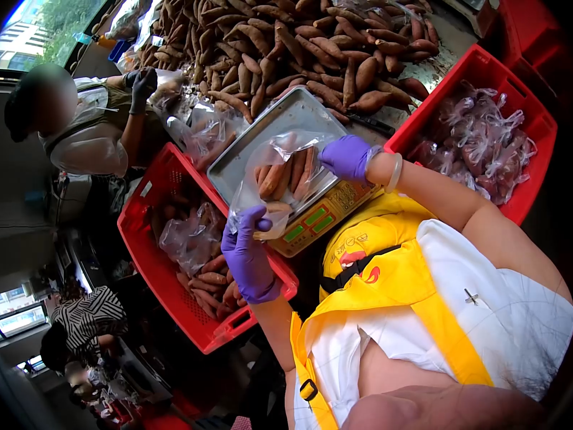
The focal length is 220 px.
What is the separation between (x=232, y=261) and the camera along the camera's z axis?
0.316 metres

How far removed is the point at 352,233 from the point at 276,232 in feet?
0.501

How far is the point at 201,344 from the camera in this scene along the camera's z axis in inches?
24.83

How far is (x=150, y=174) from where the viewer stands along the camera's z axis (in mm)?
677

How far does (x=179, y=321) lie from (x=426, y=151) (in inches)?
39.38

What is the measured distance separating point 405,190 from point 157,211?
791 mm

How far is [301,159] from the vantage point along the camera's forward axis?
49.8cm

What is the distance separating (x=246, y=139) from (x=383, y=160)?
0.356 meters

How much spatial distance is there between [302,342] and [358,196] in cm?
40.5

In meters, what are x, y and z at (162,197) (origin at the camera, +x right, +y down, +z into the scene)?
(-0.452, -0.063, 0.713)

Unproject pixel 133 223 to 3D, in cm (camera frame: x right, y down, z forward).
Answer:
(-62.0, 3.4, 73.8)

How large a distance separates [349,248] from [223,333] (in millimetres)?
485

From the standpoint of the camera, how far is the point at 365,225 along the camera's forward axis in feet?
1.342

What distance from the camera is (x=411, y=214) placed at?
0.375 m

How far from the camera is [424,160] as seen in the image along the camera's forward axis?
587 mm

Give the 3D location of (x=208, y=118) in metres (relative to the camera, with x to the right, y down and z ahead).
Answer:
(-0.209, -0.260, 0.525)

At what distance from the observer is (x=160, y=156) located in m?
0.645

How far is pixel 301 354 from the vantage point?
22.2cm
